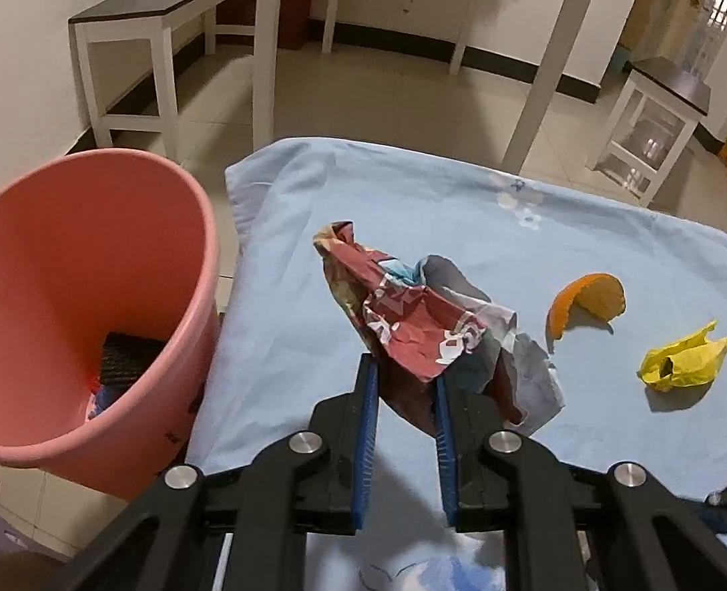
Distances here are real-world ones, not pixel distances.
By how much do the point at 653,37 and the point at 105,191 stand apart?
148.32 inches

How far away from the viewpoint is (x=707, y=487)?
175 mm

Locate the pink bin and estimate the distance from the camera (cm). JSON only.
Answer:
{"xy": [63, 312], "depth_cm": 30.4}

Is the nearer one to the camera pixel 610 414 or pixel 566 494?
pixel 566 494

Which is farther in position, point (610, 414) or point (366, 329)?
point (610, 414)

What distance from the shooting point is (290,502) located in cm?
6.6

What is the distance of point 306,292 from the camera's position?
0.24m

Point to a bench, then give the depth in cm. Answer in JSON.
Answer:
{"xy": [157, 5], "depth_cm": 70.4}

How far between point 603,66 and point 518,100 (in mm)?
636

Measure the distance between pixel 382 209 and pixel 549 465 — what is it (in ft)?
0.78

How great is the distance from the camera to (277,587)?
4.7cm

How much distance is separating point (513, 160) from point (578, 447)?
840mm

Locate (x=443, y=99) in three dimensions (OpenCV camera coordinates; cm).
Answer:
(30.9, -77.7, 147.6)

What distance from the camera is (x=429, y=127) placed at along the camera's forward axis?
1.32 meters

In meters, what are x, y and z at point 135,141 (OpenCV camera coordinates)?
(-0.713, -0.449, 1.058)

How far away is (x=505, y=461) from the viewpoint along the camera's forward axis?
0.234 ft

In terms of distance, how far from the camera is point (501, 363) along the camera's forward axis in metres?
0.12

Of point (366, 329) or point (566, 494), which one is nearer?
point (566, 494)

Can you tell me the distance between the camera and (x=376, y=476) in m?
0.18
